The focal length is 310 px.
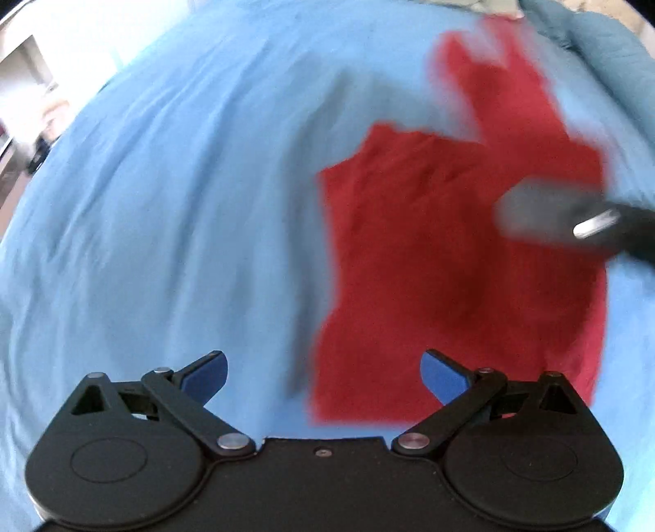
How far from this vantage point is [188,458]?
0.050 meters

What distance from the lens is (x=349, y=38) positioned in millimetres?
374

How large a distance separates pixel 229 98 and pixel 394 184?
0.226 m

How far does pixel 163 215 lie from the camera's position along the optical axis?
234 mm

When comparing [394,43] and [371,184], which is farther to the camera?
[394,43]

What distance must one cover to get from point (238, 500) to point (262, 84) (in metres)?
0.394

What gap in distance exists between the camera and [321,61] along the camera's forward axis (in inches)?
13.25

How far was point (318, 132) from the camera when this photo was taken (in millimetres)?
271

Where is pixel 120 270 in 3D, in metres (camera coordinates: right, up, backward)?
(-0.169, 0.008, -0.211)

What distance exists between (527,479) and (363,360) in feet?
0.484

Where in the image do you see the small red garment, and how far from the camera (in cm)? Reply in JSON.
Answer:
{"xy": [458, 254], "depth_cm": 21.3}

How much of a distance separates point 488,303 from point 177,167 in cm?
29.6

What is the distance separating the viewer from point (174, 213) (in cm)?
23.4

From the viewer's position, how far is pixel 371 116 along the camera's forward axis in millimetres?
283

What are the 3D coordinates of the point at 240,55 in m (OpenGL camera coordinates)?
(-0.127, 0.337, -0.351)

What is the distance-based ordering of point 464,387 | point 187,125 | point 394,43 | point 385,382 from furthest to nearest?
point 394,43, point 187,125, point 385,382, point 464,387

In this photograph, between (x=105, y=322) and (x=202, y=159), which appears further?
(x=202, y=159)

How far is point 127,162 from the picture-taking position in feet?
0.862
